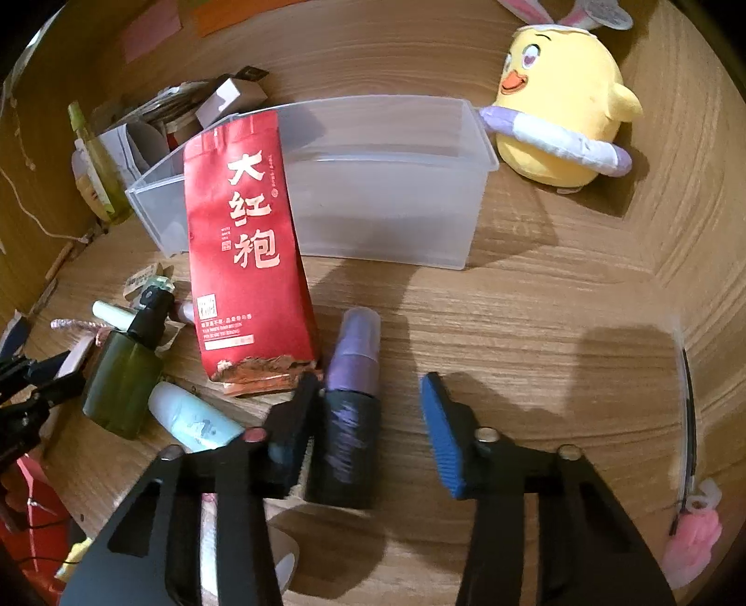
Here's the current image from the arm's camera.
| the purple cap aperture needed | 0.02 meters |
